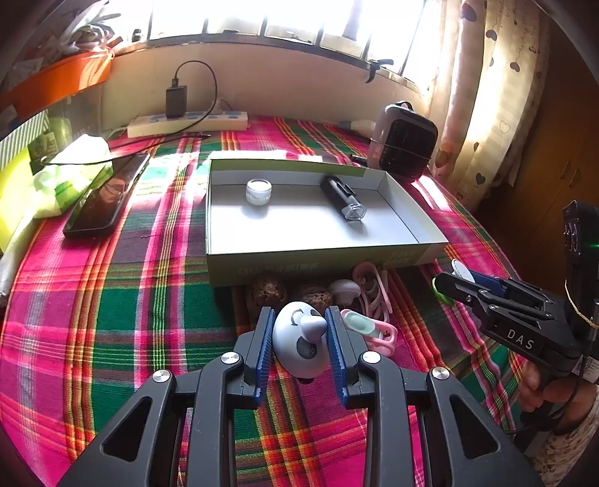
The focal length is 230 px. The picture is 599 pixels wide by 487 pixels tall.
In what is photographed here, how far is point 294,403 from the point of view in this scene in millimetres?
122

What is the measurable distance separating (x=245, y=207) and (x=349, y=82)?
20.32 inches

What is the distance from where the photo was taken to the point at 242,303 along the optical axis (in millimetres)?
163

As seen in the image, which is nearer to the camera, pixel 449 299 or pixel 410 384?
pixel 410 384

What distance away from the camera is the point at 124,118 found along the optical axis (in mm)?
368

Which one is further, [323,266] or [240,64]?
[240,64]

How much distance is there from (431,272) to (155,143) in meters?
0.469

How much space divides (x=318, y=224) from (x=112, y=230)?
21.7cm

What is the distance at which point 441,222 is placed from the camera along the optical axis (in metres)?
0.326

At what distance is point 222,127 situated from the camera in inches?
15.08

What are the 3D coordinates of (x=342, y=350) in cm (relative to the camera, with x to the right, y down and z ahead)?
(1.7, 3.7, 8.2)

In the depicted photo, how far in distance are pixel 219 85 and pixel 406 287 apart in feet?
1.844

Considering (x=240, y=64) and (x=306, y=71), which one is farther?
(x=306, y=71)

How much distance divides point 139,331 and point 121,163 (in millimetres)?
267

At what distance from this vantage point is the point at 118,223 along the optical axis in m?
0.183

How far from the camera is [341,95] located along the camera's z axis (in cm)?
50.9

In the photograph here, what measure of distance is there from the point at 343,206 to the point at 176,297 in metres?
0.192

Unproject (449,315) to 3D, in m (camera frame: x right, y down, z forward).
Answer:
(0.154, 0.063, 0.195)

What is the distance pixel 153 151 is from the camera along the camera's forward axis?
0.960 feet

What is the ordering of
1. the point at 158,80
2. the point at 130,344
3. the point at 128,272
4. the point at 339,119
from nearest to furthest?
the point at 130,344, the point at 128,272, the point at 158,80, the point at 339,119

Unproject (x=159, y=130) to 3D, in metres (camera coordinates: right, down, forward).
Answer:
(-0.273, -0.241, 0.341)

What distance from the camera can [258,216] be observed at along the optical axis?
228mm

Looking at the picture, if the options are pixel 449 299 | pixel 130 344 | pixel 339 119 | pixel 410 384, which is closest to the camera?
pixel 410 384
